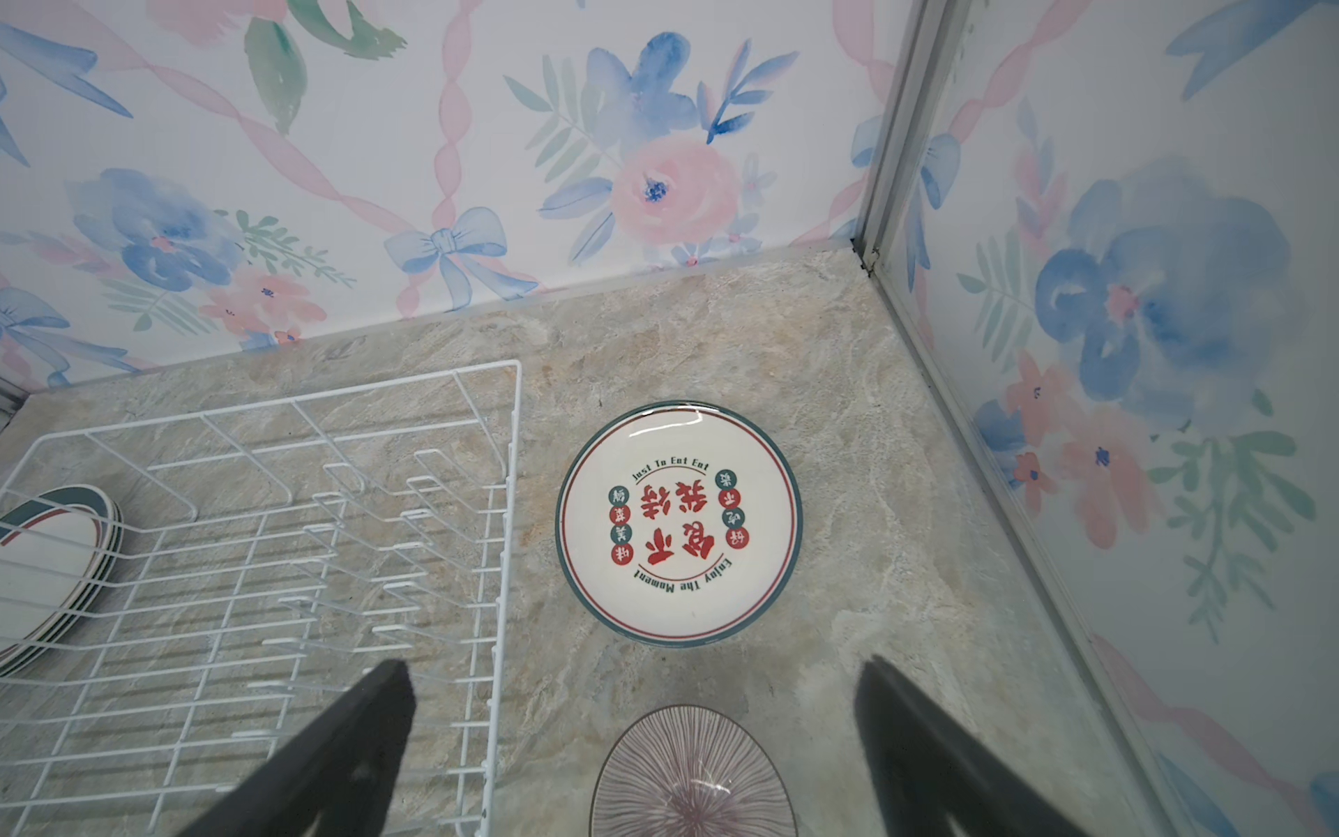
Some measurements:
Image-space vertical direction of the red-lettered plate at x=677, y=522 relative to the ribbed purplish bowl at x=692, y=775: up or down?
up

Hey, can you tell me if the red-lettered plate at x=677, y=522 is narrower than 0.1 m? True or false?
false

